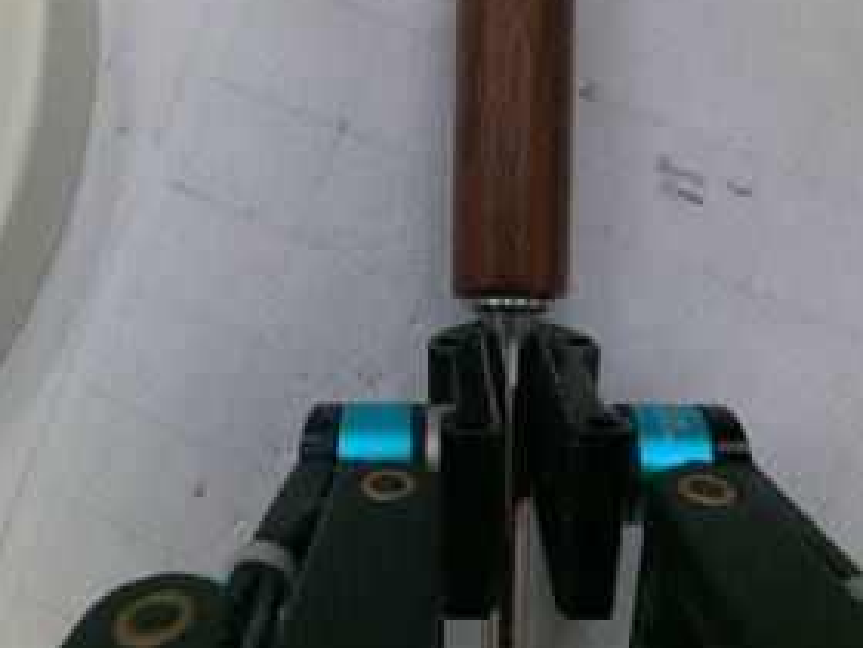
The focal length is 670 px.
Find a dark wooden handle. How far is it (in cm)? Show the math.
Location: (513, 10)
Edge pixels: (458, 137), (568, 139)
Size in pixels = √((568 − 458)² + (139 − 137)²) = 110 px
Physical size ≈ 1.4 cm
Distance = focal length × physical size / size in pixels = 670 × 1.4 / 110 = 8.5 cm
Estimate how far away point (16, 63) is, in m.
0.11
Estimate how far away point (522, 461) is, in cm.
8.7
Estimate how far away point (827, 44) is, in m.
0.10
